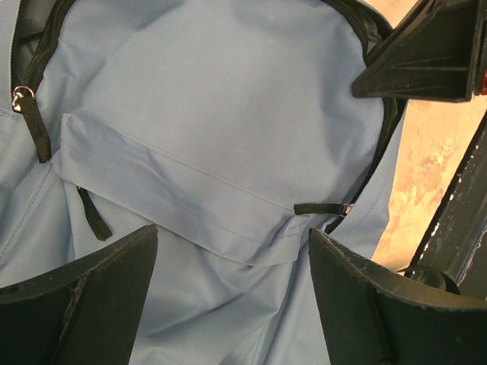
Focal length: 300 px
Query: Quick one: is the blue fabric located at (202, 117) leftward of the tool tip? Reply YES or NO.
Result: YES
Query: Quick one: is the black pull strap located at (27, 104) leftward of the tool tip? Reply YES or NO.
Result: YES
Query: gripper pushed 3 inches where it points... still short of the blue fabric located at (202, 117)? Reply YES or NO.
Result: YES
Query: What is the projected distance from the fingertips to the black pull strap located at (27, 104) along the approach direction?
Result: 3.9 inches along the approach axis.
